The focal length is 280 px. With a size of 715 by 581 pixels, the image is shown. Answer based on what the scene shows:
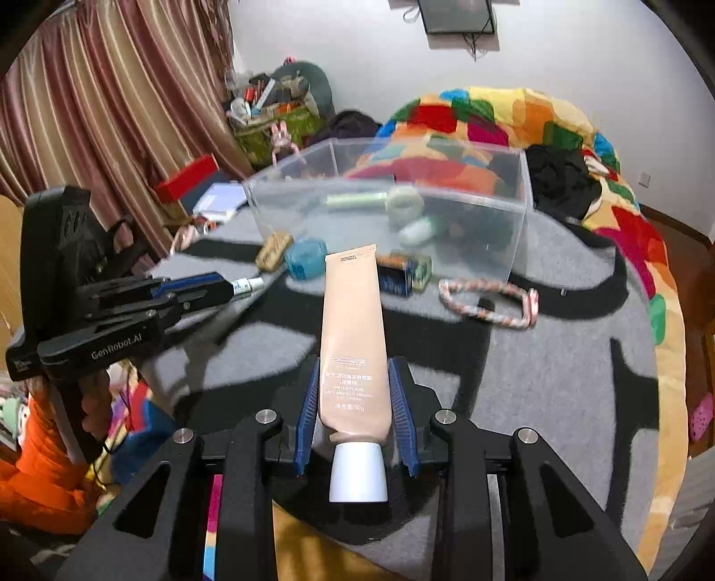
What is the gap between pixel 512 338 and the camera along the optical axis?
15.5cm

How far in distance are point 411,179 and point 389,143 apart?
0.174 feet

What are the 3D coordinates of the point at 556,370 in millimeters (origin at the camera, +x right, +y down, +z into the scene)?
(126, 45, 131)

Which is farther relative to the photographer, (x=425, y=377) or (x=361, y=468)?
(x=425, y=377)

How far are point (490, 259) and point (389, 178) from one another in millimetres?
189

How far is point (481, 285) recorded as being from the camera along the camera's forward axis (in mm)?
187

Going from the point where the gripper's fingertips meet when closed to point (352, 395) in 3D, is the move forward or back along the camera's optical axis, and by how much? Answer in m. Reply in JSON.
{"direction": "back", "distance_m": 0.027}

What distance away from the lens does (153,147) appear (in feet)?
3.973

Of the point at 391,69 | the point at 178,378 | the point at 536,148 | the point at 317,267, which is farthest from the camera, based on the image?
the point at 391,69

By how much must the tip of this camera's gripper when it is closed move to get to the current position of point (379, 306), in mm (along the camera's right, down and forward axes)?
(12, -31, 7)

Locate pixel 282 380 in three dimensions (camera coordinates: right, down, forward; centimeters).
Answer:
(-4.3, 5.1, 16.1)

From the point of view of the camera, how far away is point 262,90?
1.481 meters

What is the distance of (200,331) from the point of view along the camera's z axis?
20.6cm

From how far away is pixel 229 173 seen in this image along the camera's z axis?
1670 millimetres

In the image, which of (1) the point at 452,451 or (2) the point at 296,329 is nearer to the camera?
(1) the point at 452,451

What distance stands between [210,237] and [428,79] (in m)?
1.654

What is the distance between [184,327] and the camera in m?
0.213

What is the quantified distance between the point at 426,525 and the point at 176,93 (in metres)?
2.112

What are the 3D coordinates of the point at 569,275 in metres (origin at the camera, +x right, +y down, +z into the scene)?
(0.186, -0.018, 0.182)

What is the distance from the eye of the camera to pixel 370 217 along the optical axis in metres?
0.206

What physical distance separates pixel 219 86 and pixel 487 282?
2288mm

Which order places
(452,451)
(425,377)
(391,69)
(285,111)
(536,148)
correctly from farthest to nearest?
(285,111)
(391,69)
(536,148)
(425,377)
(452,451)

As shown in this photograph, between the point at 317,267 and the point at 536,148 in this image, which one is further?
the point at 536,148

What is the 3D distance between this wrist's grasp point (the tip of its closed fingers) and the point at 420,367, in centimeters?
4.5

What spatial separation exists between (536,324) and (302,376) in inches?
6.18

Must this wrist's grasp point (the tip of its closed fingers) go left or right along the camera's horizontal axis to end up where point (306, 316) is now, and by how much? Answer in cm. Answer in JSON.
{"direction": "left", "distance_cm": 3.4}

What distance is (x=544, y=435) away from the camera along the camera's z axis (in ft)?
0.348
